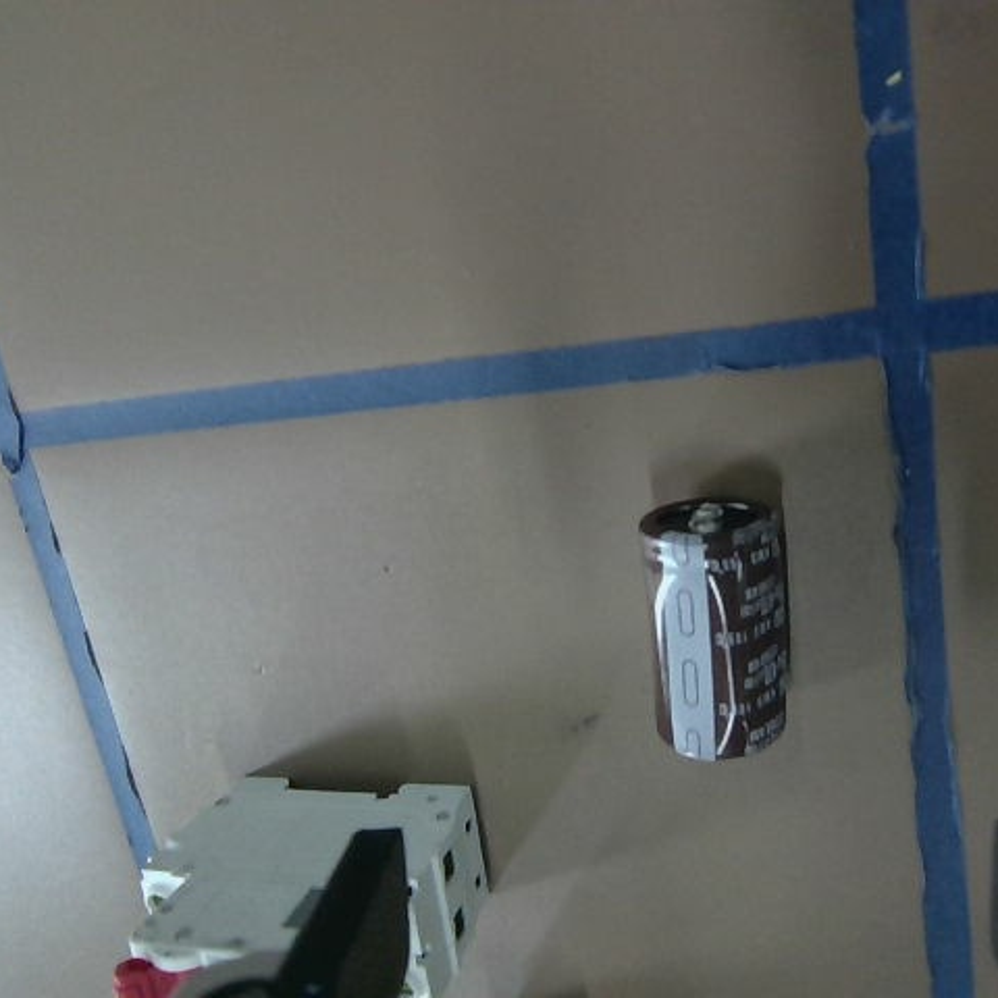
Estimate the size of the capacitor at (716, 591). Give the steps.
True span ≈ 5.6 cm
Edges: (709, 500), (731, 757)
Span in pixels = √((731 - 709)² + (757 - 500)²) = 258 px
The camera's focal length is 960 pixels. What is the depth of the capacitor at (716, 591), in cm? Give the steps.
Distance from the camera = focal length · true span / span in pixels = 960 · 5.6 / 258 = 20.8 cm
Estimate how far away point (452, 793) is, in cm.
25.9
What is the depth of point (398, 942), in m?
0.140
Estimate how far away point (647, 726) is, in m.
0.243
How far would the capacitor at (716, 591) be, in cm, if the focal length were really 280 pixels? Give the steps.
Distance from the camera = focal length · true span / span in pixels = 280 · 5.6 / 258 = 6.1 cm
